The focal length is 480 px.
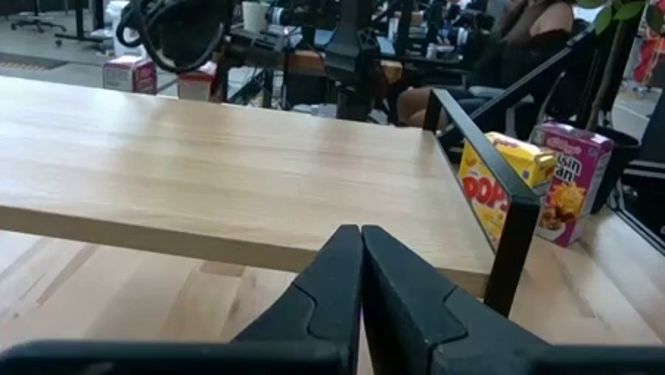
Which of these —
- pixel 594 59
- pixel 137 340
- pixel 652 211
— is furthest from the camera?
pixel 652 211

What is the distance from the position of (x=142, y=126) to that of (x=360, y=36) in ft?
1.510

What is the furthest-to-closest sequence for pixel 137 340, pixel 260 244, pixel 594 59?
1. pixel 594 59
2. pixel 137 340
3. pixel 260 244

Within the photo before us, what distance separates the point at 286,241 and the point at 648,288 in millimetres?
450

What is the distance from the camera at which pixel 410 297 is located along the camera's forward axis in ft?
0.237

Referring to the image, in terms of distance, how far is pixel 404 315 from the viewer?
0.071m

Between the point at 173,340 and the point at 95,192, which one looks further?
the point at 173,340

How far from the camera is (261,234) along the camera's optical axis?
0.196 metres

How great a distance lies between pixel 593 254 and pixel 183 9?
514 mm

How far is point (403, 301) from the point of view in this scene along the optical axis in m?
0.072

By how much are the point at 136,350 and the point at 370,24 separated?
0.722 m

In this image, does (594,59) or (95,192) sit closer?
(95,192)

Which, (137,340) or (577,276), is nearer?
(137,340)

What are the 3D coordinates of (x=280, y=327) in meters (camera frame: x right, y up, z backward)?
(-0.007, -0.018, -0.062)

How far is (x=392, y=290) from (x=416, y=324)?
0.036 ft

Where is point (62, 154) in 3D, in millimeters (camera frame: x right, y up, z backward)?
(-143, 17, -247)

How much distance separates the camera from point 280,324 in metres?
0.063

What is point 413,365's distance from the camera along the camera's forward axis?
0.226 ft

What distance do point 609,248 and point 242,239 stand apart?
1.675 feet

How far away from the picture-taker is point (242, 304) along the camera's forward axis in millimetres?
388

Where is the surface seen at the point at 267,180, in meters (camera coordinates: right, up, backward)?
(-0.034, 0.004, -0.247)

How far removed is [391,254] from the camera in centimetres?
8.8

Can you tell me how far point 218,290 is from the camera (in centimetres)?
40.1
